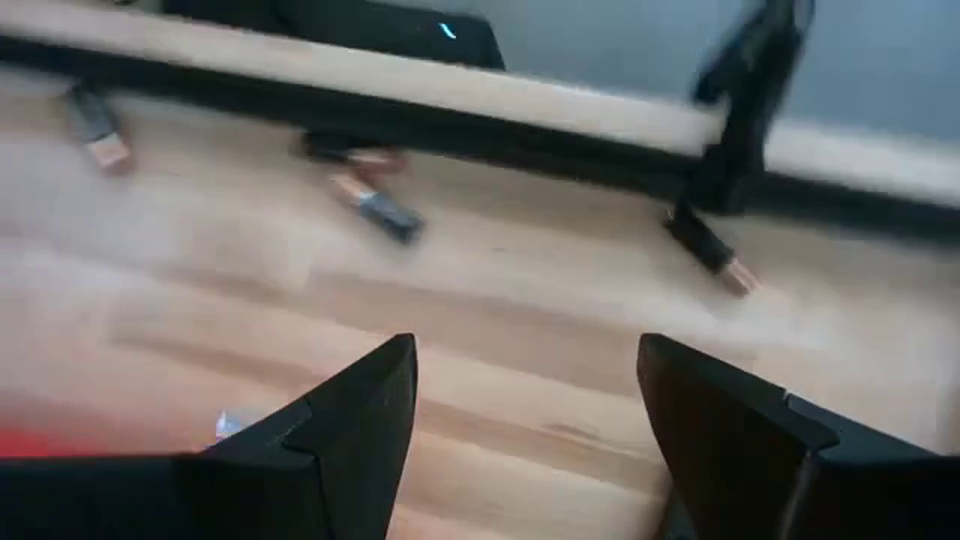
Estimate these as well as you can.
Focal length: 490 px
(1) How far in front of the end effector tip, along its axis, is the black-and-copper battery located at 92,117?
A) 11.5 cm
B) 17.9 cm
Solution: B
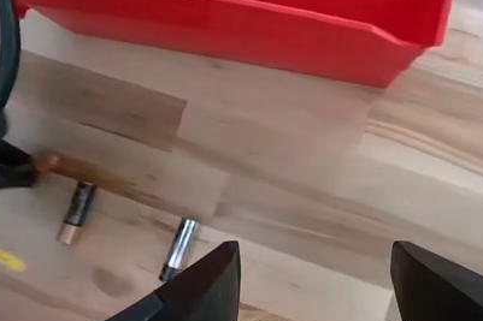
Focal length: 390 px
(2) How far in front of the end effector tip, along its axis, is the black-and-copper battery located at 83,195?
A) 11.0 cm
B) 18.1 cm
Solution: B
